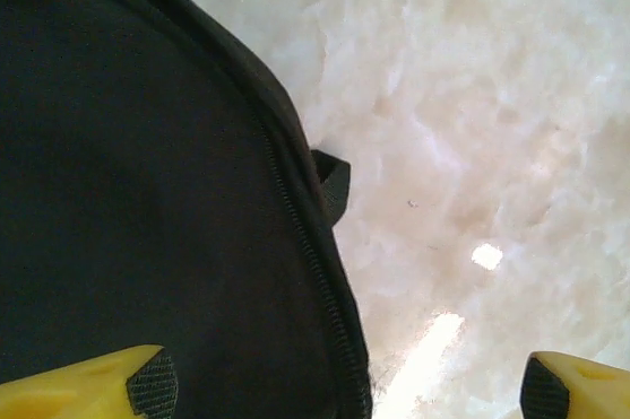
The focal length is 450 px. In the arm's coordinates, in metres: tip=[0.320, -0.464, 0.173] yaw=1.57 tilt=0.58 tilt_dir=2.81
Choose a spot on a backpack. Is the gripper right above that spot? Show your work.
Backpack: at (137, 217)
Going straight down, the gripper lands at: (289, 297)
Error right in the picture ≈ -0.071 m
Error up in the picture ≈ 0.040 m
Picture right, in the arm's axes = (cos(yaw), sin(yaw)) = (cos(1.57), sin(1.57)) = (0.001, 1.000)
Picture up, in the arm's axes = (-sin(yaw), cos(yaw)) = (-1.000, 0.001)
Move = error right × picture right + error up × picture up = -0.071 × (0.001, 1.000) + 0.040 × (-1.000, 0.001) = (-0.040, -0.071) m
Goal = tip + move = (0.320, -0.464) + (-0.040, -0.071) = (0.280, -0.535) m
Length of the move = √((-0.040)² + (-0.071)²) = 0.081 m
Lined up (within 0.02 m)? 0.081 ≥ 0.02, so no
